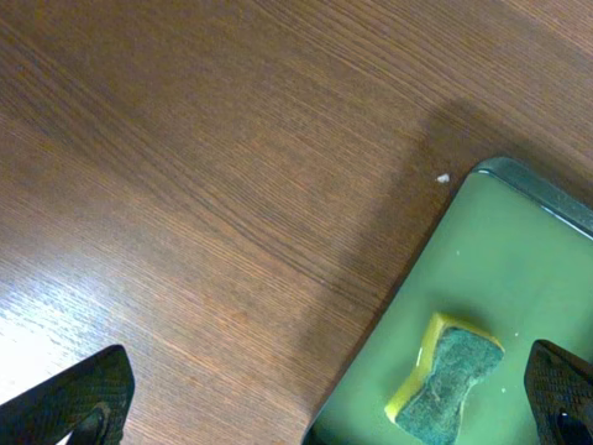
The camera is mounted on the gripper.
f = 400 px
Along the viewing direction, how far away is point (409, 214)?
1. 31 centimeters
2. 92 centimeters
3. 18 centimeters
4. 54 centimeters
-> 1
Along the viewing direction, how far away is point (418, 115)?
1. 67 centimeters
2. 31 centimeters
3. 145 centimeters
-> 2
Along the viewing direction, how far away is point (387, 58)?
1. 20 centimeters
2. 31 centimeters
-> 2
